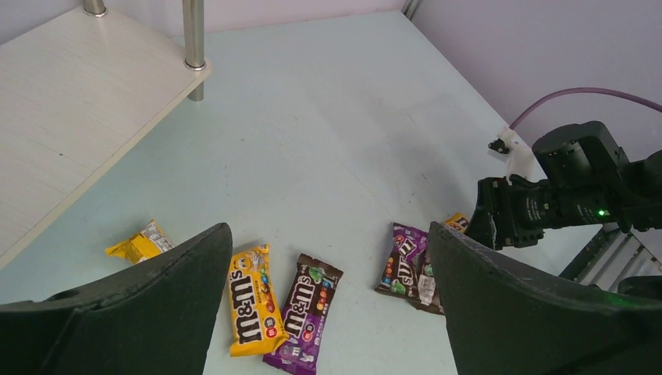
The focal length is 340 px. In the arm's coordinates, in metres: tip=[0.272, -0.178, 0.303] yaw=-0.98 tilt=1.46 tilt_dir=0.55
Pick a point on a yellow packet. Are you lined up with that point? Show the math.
Yellow packet: at (261, 335)
Going straight down, the gripper lands at: (258, 334)
Offset right in the picture: about 0.003 m
Offset up in the picture: about -0.001 m
Picture right, in the arm's axes = (cos(yaw), sin(yaw)) = (cos(-0.98), sin(-0.98)) = (0.557, -0.830)
Picture up, in the arm's axes = (-sin(yaw), cos(yaw)) = (0.830, 0.557)
Move = offset right * picture right + offset up * picture up = 0.003 * (0.557, -0.830) + (-0.001) * (0.830, 0.557) = (0.001, -0.003) m
Goal = tip + move = (0.272, -0.178) + (0.001, -0.003) = (0.273, -0.181) m
Distance to move = sqrt(0.001^2 + (-0.003)^2) = 0.003 m
Lined up (within 0.02 m)? 0.003 < 0.02, so yes
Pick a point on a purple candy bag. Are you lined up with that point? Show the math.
Purple candy bag: at (293, 358)
Going straight down, the gripper lands at: (258, 334)
Offset right in the picture: about 0.042 m
Offset up in the picture: about -0.022 m
Picture right, in the arm's axes = (cos(yaw), sin(yaw)) = (cos(-0.98), sin(-0.98)) = (0.557, -0.830)
Picture up, in the arm's axes = (-sin(yaw), cos(yaw)) = (0.830, 0.557)
Move = offset right * picture right + offset up * picture up = 0.042 * (0.557, -0.830) + (-0.022) * (0.830, 0.557) = (0.005, -0.047) m
Goal = tip + move = (0.272, -0.178) + (0.005, -0.047) = (0.277, -0.225) m
Distance to move = sqrt(0.005^2 + (-0.047)^2) = 0.047 m
Lined up (within 0.02 m)? 0.047 >= 0.02, so no
